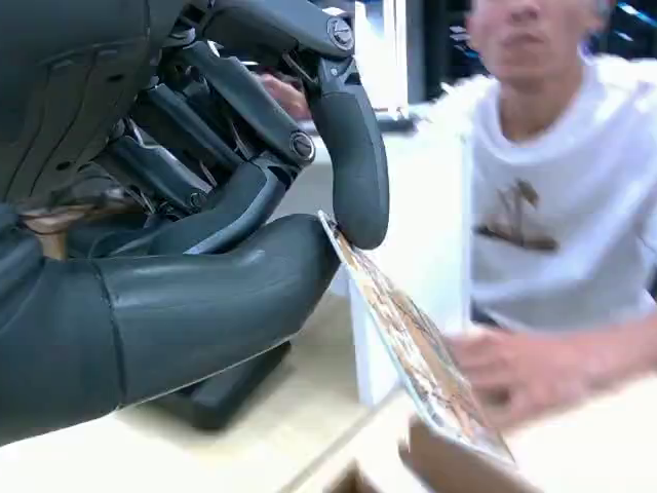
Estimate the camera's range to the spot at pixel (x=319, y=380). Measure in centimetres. Approx. 47.2 centimetres
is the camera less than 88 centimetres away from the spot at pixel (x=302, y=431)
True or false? True
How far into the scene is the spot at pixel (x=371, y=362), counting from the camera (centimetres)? Approx. 39.9 centimetres
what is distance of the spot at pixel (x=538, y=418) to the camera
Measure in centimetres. Approx. 39.6 centimetres
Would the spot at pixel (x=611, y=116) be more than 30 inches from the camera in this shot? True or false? False
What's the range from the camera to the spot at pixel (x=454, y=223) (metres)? Approx. 0.464 metres
